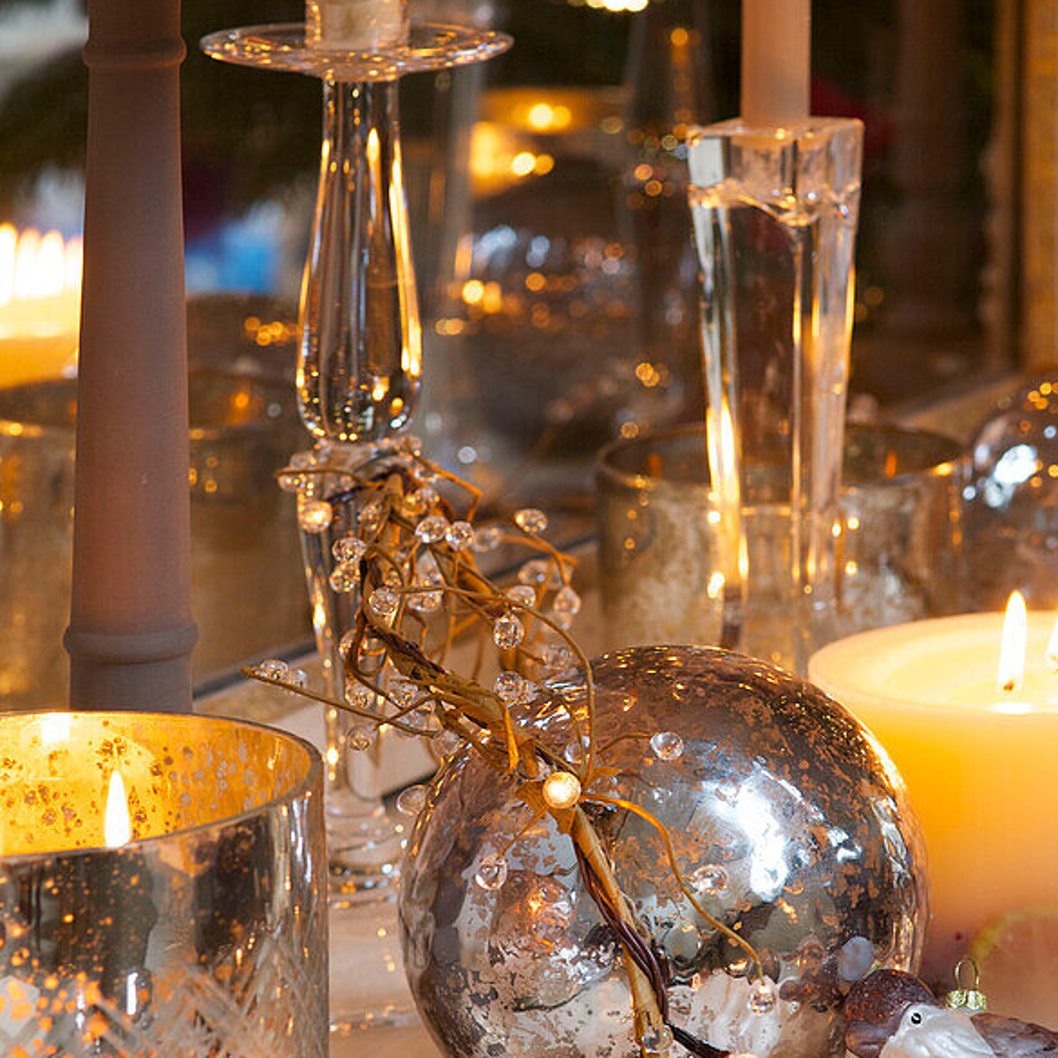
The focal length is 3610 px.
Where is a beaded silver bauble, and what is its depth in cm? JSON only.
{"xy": [735, 843], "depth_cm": 99.0}
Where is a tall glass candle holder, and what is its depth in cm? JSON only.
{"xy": [774, 357], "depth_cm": 120.6}
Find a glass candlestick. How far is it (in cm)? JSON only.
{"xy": [355, 368], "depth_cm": 115.9}
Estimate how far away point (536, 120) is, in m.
1.535
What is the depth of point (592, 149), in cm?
156.5
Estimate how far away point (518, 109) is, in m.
1.524
